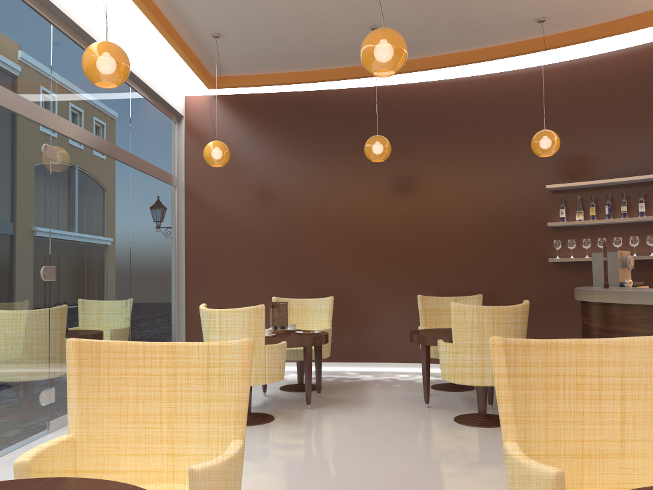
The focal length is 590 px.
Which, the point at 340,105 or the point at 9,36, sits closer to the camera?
the point at 9,36

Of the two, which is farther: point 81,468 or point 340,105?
point 340,105

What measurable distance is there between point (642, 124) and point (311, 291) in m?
4.45

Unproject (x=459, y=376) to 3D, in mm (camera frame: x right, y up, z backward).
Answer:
(1075, -1062, -4790)

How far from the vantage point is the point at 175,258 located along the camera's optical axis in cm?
803

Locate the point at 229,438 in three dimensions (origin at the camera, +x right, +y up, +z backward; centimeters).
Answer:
(-34, -67, -206)

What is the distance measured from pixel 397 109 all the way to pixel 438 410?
164 inches

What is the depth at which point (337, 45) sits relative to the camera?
23.3 feet

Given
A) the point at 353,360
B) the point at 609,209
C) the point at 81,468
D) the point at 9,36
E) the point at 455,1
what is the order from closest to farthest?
the point at 81,468
the point at 9,36
the point at 455,1
the point at 609,209
the point at 353,360

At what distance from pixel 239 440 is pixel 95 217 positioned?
425 centimetres

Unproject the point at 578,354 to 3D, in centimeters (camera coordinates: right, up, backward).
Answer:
(94, -41, -220)

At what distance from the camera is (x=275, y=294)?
804 cm

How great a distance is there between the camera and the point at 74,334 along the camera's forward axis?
206 inches

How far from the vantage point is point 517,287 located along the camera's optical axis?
7.33 m

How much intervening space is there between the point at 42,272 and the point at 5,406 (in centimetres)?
107

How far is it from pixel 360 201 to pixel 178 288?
108 inches

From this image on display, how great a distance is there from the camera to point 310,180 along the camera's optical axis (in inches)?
318

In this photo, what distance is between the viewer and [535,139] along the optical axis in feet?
20.7

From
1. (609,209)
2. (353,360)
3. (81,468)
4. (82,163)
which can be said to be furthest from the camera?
(353,360)

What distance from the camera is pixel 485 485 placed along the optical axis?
11.3ft

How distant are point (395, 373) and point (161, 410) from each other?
5547 mm

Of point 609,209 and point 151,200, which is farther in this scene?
point 151,200

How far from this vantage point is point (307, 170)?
8080 mm
